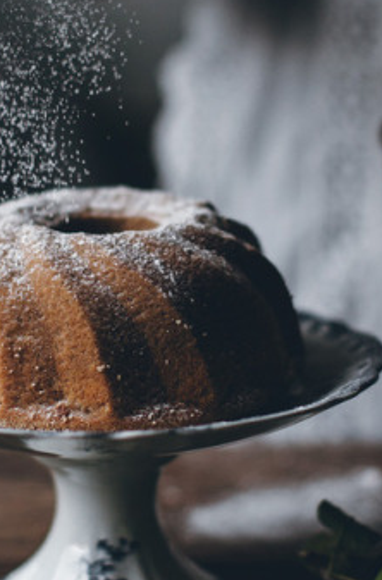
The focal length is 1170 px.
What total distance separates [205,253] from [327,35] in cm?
67

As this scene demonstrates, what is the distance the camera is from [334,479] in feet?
4.16

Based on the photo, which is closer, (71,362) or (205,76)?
(71,362)

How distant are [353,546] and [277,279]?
216mm

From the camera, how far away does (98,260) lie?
2.82ft

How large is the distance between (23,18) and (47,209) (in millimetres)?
156

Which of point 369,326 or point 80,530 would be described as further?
point 369,326

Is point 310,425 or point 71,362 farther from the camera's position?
point 310,425

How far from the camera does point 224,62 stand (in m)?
1.51

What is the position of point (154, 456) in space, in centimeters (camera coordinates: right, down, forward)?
(-3, 12, 88)

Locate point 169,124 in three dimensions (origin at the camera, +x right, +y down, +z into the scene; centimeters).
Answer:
(-3, -22, 155)

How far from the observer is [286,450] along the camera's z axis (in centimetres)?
138

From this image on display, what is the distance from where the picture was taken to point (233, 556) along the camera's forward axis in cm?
108

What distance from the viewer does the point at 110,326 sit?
84 centimetres

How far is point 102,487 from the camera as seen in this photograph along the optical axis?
93cm

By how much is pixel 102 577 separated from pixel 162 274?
0.25 metres

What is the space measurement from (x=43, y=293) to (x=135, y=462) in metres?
0.15

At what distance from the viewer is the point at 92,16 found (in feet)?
2.95

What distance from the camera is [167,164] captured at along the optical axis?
1.56 meters

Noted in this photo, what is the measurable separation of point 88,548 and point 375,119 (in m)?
0.74

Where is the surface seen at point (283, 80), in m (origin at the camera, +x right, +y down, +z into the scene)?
(0.12, -0.27, 1.49)
